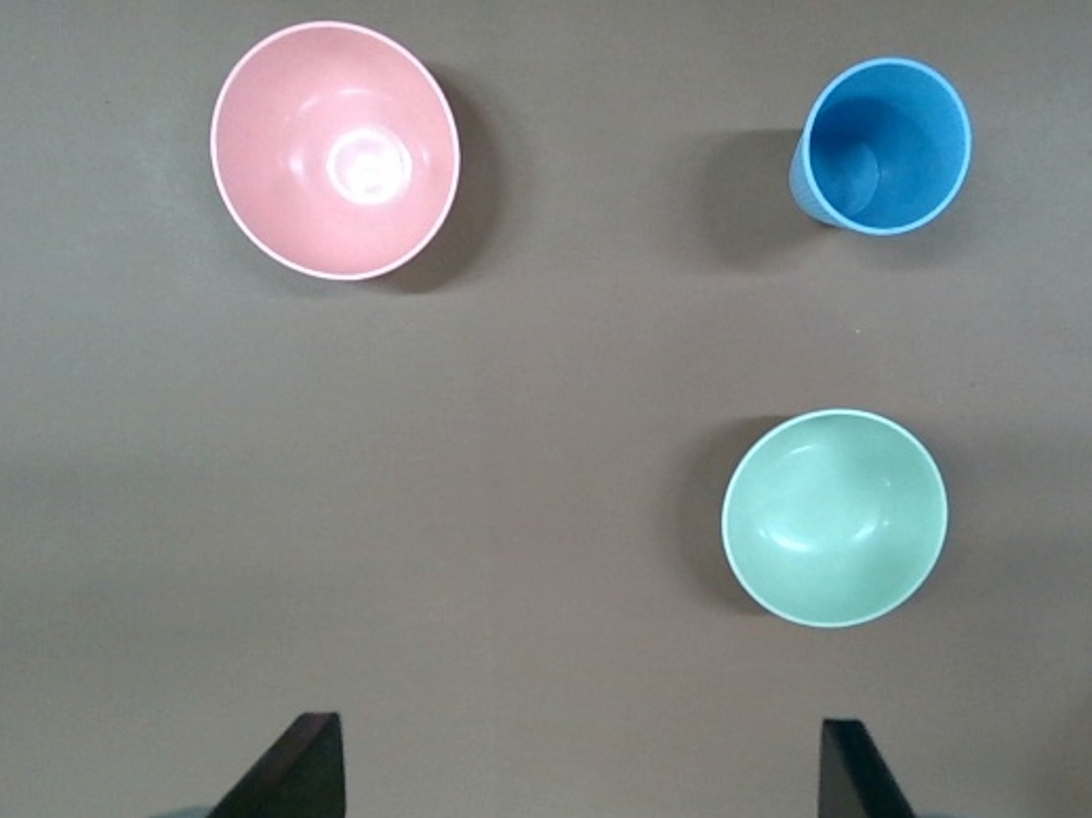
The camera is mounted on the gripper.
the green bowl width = 134 mm.
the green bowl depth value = 537 mm.
